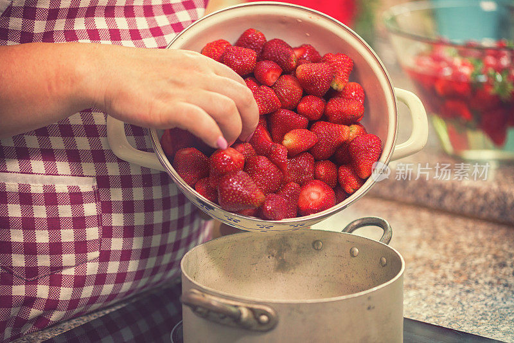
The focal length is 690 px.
The camera is separated from the pile of strawberries at 286,134 by 75.4 cm.
The depth of the stainless steel pot rim at 300,300 is 60.6 cm.
The depth of the red strawberry at 239,192 is 66.8 cm.
The z-distance from the camera to pixel 121,206 is 79.5 cm.
Between pixel 108,98 and pixel 371,121, the more distant from the lens is pixel 371,121.
The image puts pixel 145,246 at a depth of 82.3 cm.
distance from the pile of strawberries at 286,134 to the stainless steel pot rim at 300,300 is roughly 21.2 cm
From pixel 121,206 to the red strawberry at 239,192 it is 18.8 cm.
